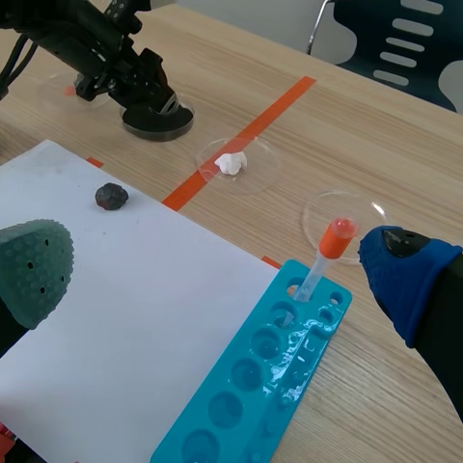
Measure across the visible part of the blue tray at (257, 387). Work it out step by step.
Physical size ≈ 5.1 cm
Edge pixels: (220, 356), (295, 408)
Size in the image = √((295 - 220)² + (408 - 356)²) = 91 px
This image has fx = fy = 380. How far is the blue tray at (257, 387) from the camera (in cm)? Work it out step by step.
Depth = focal length · physical size / size in the image = 380 · 5.1 / 91 = 21.3 cm
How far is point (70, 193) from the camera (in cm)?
36.9
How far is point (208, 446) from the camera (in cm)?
18.8
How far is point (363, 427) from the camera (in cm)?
26.5
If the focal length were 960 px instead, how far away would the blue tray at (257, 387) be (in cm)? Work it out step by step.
Depth = focal length · physical size / size in the image = 960 · 5.1 / 91 = 53.8 cm
